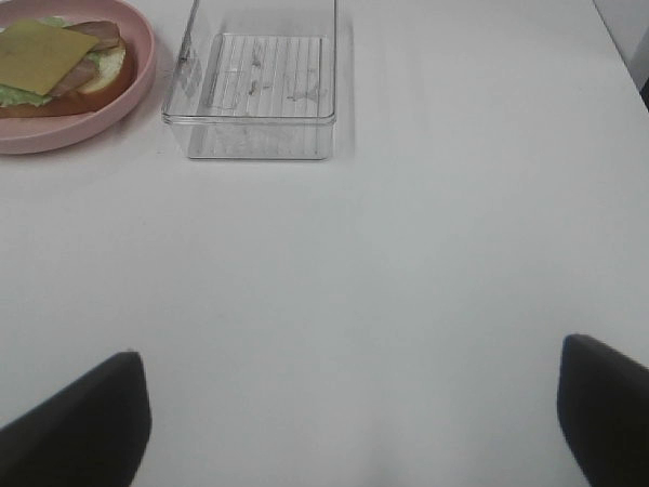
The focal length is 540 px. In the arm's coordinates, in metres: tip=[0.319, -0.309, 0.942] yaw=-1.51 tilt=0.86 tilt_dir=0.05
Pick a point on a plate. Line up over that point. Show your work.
Plate: pixel (35, 134)
Where the gripper would land: (331, 476)
Error right in the picture ≈ -0.230 m
Error up in the picture ≈ 0.246 m
Picture right, in the arm's axes = (cos(yaw), sin(yaw)) = (cos(-1.51), sin(-1.51)) = (0.061, -0.998)
Picture up, in the arm's axes = (-sin(yaw), cos(yaw)) = (0.998, 0.061)
Move = error right × picture right + error up × picture up = -0.230 × (0.061, -0.998) + 0.246 × (0.998, 0.061) = (0.231, 0.245) m
Goal = tip + move = (0.319, -0.309) + (0.231, 0.245) = (0.550, -0.064) m
Length of the move = √(0.231² + 0.245²) = 0.337 m
Lined up already (within 0.02 m)? 0.337 ≥ 0.02, so no
